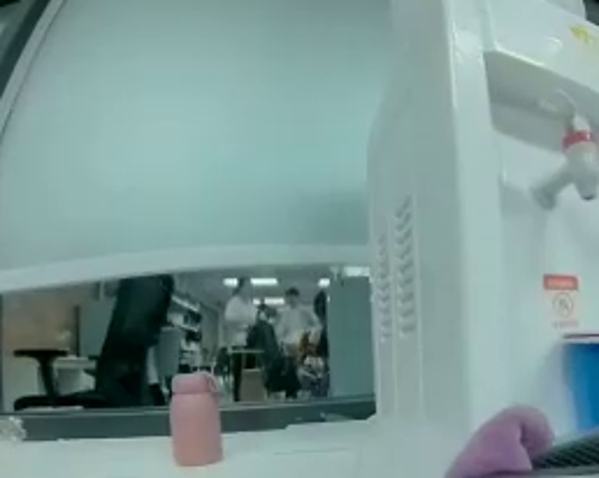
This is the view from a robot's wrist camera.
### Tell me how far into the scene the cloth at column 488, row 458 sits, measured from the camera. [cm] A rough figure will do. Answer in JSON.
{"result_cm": 11}

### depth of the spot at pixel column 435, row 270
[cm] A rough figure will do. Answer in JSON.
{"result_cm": 22}

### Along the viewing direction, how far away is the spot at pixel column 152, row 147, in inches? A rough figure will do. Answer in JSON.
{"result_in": 39}

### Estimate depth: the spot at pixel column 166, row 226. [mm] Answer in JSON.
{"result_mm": 926}

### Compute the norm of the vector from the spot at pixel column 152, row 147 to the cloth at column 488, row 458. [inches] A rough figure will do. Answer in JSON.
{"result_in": 42}

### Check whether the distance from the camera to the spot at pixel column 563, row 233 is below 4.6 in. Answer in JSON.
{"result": false}

